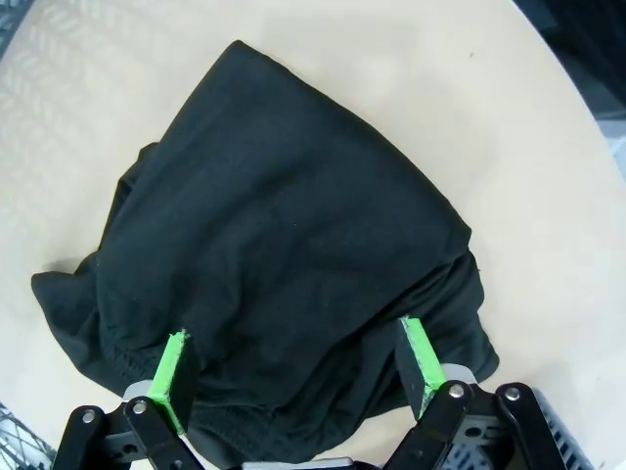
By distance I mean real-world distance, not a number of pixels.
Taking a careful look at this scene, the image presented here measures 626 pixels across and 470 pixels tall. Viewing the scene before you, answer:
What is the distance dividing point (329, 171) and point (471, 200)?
9.4cm

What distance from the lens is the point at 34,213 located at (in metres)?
0.194

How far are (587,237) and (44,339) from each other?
421 mm

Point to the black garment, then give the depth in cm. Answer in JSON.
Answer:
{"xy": [284, 255], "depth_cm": 14.4}

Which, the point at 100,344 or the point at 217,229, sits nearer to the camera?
the point at 217,229

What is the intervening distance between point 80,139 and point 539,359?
0.348 m

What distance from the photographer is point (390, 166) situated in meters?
0.138

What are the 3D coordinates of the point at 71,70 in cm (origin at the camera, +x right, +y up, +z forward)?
(-14.6, 10.4, 16.2)

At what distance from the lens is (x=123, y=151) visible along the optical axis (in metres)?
0.179

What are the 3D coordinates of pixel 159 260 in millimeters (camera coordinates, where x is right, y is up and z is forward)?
(-68, -8, 148)

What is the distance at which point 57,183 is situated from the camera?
0.186 metres

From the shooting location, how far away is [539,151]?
170mm

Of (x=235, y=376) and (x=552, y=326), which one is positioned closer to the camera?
(x=235, y=376)

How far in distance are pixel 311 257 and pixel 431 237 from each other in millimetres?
50

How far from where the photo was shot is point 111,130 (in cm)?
17.5

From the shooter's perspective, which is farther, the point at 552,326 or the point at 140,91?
the point at 552,326

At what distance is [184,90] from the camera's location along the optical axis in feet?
0.550

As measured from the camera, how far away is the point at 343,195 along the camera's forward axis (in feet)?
0.449
